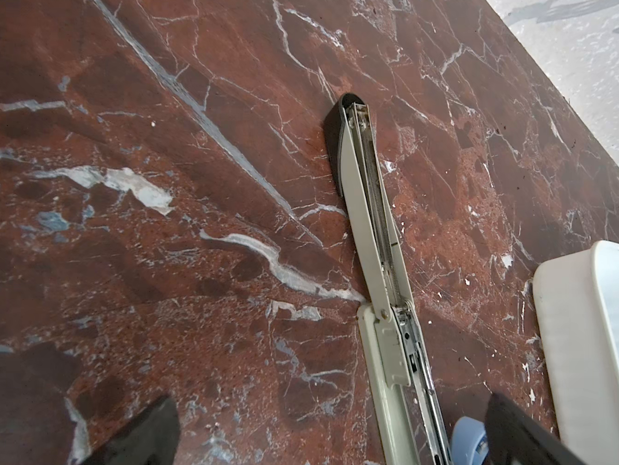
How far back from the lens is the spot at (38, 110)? Relative to the camera, the spot at (38, 110) sits at a depth of 153 mm.
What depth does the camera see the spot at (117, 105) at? The estimated depth of the spot at (117, 105) from the camera is 170 mm.
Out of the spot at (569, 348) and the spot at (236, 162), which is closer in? Comparing how far the spot at (569, 348) and the spot at (236, 162) are from the camera, the nearer is the spot at (236, 162).
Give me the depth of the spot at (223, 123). The spot at (223, 123) sits 196 mm from the camera.
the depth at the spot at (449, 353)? The camera is separated from the spot at (449, 353) by 246 mm.
